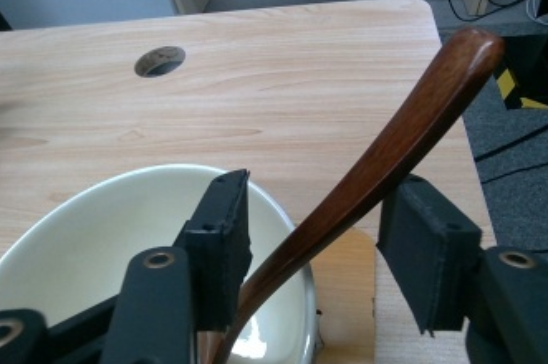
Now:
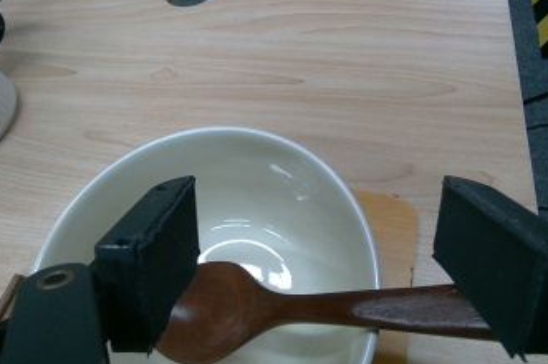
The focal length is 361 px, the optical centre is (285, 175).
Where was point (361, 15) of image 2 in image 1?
[313, 71]
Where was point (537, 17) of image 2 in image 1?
[495, 74]
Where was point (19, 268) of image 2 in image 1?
out of view
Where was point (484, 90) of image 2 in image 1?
hidden
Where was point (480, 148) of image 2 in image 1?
[431, 176]
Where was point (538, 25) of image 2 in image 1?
[498, 81]
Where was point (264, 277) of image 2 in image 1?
hidden
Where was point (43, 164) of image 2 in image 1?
[6, 229]
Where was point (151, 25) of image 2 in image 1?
[121, 95]
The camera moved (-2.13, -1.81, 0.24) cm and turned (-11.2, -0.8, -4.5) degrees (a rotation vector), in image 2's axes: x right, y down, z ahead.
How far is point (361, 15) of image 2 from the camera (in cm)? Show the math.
Same point in image 1: (313, 71)
Lens distortion: small
Corrected for the turn = (313, 71) rotated by (11.2, 0.8, 4.5) degrees = (332, -8)
Disparity in x = 332 - 361 = -29 px
Pixels from centre = 332 - 285 = 47 px
Depth = (focal length * move right - pixels from centre * move ahead) / disparity = (361 * (-2.13) - 47 * 0.24) / (-29) = (-768.93 - 11.28) / (-29) = -780.21 / (-29) = 26.9 cm
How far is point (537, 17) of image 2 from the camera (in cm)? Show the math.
Same point in image 1: (495, 74)
Lens distortion: small
Corrected for the turn = (495, 74) rotated by (11.2, 0.8, 4.5) degrees = (529, 10)
Disparity in x = 529 - 537 = -8 px, too small to triangulate
Depth by eye ~ 103.6 cm
